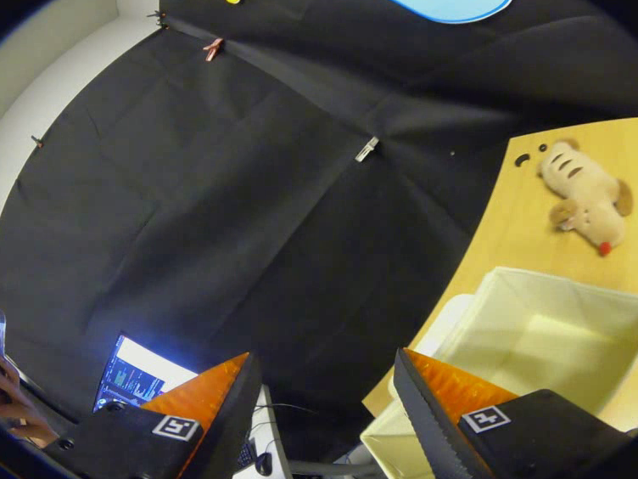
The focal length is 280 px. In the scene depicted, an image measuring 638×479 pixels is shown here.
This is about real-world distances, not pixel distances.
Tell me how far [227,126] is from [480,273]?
943 millimetres

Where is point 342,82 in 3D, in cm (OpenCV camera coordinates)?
(8.1, -65.9, 86.8)

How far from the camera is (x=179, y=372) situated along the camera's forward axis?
619mm

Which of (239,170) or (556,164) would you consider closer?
(556,164)

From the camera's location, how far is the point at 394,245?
1.002 m

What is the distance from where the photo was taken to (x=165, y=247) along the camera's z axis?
0.816 meters

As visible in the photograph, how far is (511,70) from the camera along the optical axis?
425 mm

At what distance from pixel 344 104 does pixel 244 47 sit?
20.40 inches

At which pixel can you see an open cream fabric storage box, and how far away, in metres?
(544, 335), 0.245 metres

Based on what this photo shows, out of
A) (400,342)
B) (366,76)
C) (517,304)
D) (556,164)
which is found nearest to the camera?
(517,304)

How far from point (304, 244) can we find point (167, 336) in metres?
0.608

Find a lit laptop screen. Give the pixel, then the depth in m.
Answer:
(137, 373), 0.577 m

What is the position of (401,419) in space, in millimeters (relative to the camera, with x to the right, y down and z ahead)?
(97, 247, 255)

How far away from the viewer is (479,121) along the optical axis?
70.3 cm

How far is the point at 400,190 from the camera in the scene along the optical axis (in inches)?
39.99

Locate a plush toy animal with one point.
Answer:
(586,195)

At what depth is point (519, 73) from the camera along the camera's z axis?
1.356 ft

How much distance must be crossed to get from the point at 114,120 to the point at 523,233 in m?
1.371

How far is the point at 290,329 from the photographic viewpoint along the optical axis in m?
0.913

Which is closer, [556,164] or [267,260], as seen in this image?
[556,164]
